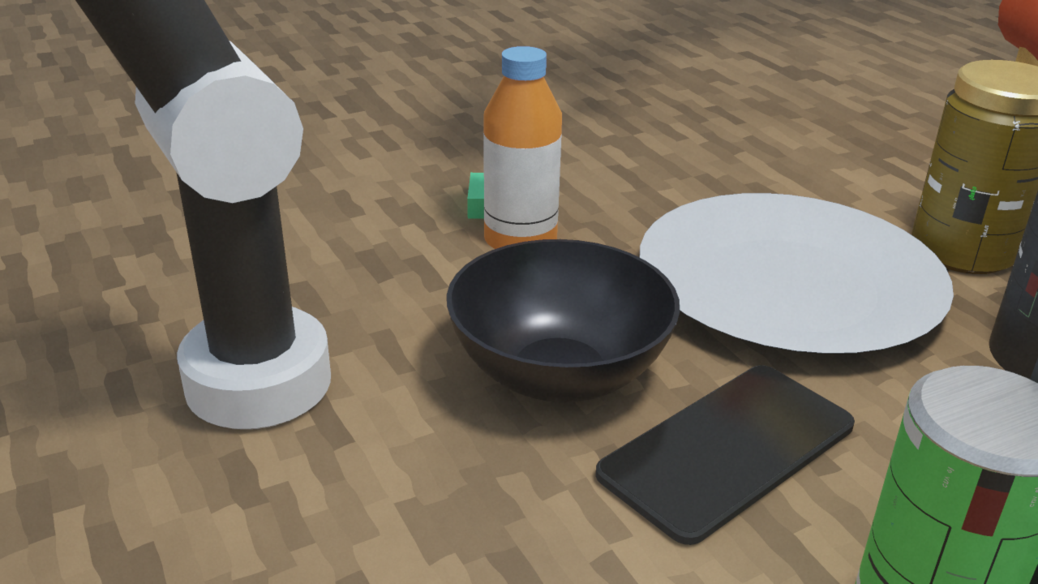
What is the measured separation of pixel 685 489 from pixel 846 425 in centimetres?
11.1

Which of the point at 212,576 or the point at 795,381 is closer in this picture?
the point at 212,576

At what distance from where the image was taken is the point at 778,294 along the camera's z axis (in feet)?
2.256

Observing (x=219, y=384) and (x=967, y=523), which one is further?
(x=219, y=384)

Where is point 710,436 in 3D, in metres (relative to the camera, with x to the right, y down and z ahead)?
(0.106, 0.080, 0.557)

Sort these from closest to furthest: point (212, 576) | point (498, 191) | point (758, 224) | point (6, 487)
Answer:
point (212, 576) < point (6, 487) < point (498, 191) < point (758, 224)

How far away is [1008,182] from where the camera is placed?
2.218ft

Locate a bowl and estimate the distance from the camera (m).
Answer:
(562, 317), 0.650 m

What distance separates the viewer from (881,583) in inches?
17.29

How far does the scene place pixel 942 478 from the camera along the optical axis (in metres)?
0.392

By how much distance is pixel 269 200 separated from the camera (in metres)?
0.523

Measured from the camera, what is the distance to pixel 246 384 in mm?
549

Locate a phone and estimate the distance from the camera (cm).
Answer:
[723,453], 54.6 cm

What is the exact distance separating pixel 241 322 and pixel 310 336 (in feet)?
0.164

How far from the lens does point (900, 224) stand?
783 millimetres

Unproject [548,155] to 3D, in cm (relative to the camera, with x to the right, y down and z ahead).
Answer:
(2.0, -9.5, 70.0)

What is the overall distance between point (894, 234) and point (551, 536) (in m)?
0.380

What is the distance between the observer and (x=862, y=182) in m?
0.844

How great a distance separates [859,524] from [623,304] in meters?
0.198
